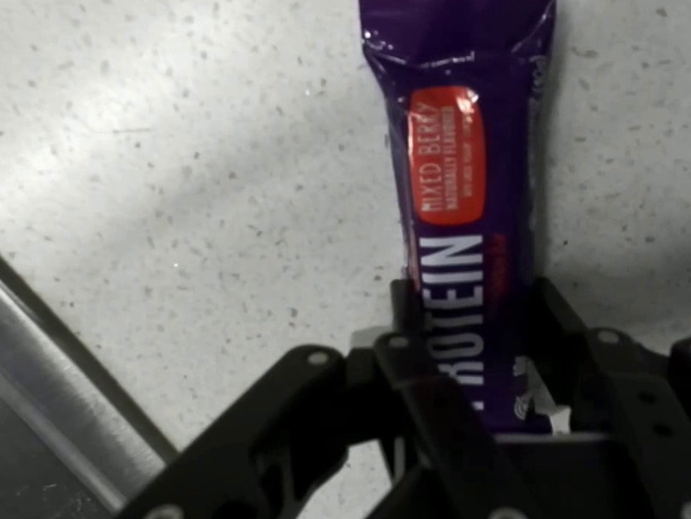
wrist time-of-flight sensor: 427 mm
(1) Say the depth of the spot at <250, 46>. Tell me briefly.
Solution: Its depth is about 155 mm.
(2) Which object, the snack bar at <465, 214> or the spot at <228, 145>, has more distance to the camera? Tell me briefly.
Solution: The spot at <228, 145>, by depth.
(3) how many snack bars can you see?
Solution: just one
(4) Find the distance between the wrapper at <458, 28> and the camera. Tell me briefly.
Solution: About 124 mm from the camera.
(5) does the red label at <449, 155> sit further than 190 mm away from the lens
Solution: no
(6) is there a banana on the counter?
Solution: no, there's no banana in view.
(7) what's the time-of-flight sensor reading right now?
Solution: 427 mm
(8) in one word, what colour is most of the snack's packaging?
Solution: purple
